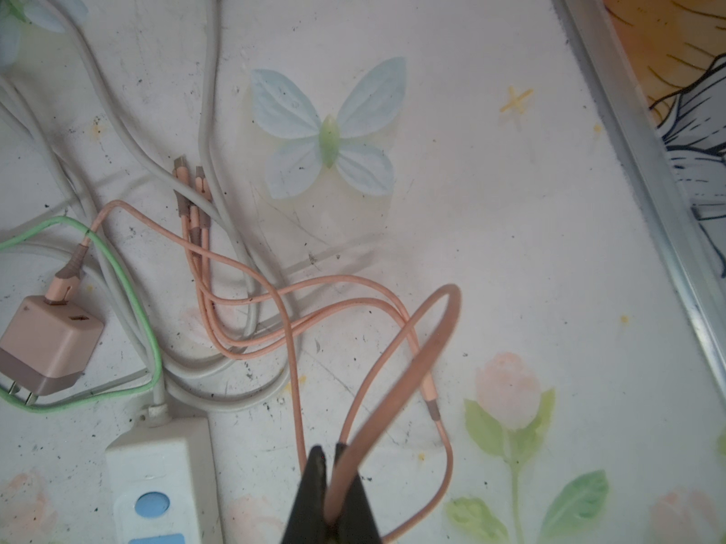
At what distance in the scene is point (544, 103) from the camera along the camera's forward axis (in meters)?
0.218

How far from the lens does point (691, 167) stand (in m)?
0.264

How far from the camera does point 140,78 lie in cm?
20.0

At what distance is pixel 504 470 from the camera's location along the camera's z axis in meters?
0.203

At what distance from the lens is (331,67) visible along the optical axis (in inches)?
8.25

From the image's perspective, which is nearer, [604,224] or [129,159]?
[129,159]

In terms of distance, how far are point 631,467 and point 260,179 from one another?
297 millimetres

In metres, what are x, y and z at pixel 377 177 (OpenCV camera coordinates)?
(0.008, -0.058, 0.207)

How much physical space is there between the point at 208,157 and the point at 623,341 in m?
0.293

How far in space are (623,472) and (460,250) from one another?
168 millimetres

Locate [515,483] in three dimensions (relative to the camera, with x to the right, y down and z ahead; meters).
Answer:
(0.097, 0.128, 0.203)

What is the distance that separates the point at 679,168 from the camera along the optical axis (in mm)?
271

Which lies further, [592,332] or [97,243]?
[592,332]

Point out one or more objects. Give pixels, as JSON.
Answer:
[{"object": "pink cable", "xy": [452, 303]}]

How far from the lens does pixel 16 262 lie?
0.612 feet

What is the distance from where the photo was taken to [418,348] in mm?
201

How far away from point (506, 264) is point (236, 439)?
20.8 cm
